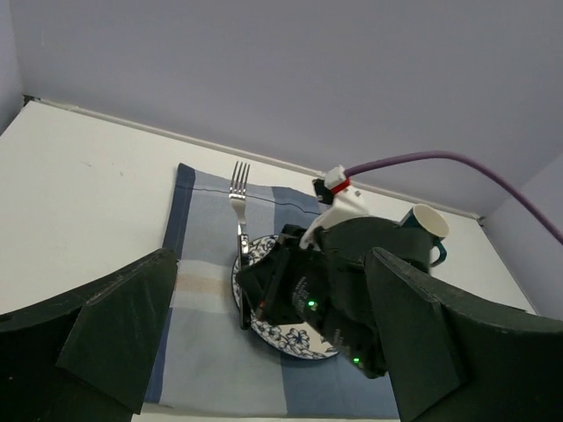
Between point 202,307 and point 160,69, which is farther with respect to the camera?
point 160,69

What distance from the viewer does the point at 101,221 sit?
49.8 cm

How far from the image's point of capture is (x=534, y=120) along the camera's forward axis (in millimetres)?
785

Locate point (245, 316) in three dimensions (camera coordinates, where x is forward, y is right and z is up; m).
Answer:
(0.456, -0.050, -0.134)

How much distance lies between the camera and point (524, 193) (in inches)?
36.58

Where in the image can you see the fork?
(237,189)

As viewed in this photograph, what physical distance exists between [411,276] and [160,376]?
0.373 meters

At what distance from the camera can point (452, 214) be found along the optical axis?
3.109ft

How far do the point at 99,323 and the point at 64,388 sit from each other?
0.68 inches

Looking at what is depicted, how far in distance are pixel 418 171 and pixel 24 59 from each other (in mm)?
856

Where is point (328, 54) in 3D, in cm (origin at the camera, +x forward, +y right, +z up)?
(63.4, 8.3, 30.0)

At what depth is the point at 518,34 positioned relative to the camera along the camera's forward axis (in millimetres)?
638

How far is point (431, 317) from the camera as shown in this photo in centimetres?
8.6

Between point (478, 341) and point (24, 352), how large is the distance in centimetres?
8.6

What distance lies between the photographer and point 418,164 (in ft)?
2.797

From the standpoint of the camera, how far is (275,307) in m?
0.328

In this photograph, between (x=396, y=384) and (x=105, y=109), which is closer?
(x=396, y=384)

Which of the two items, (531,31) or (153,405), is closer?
(153,405)
